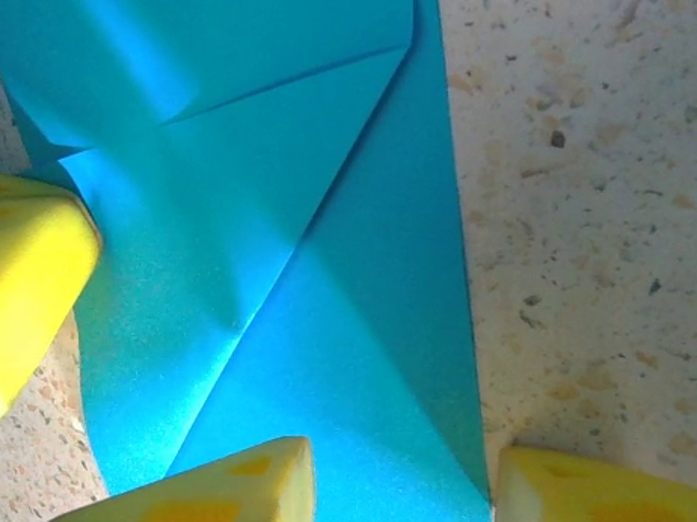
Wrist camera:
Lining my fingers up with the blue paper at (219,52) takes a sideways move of 1.2 in to the left.
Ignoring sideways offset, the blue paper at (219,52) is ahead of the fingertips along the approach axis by 1.3 in.
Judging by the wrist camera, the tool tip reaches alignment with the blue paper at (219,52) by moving up.
